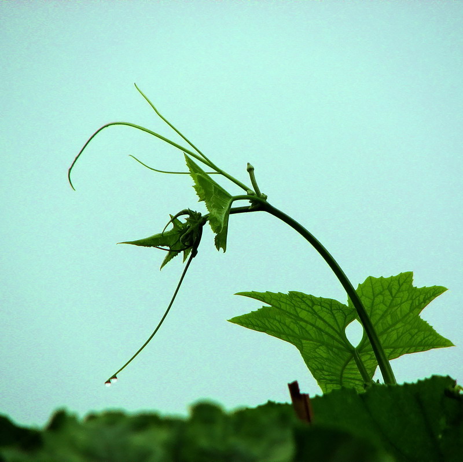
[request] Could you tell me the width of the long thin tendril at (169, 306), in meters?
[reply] I'd say 0.002 meters.
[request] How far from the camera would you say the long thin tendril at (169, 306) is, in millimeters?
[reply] Estimated at 562 millimeters.
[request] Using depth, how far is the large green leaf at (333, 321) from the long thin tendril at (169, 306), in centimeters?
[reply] 13.7 centimeters
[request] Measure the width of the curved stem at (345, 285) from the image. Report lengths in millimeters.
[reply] Roughly 6 millimeters.
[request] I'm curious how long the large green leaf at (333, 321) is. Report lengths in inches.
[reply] Looks like 6.7 inches.
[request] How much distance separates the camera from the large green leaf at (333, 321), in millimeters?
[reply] I'd estimate 614 millimeters.
